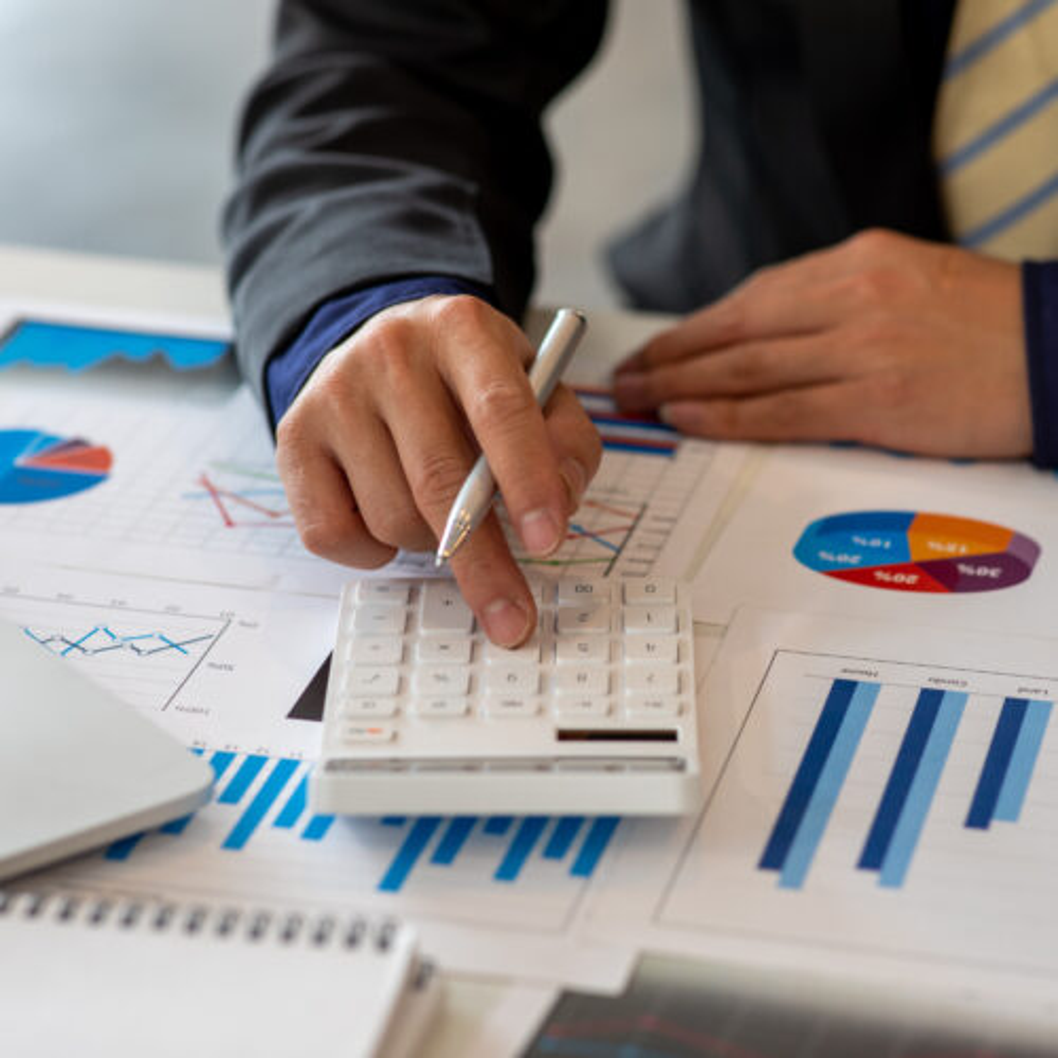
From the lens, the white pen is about 0.680m away.
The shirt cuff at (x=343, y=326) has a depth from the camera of 0.722m.
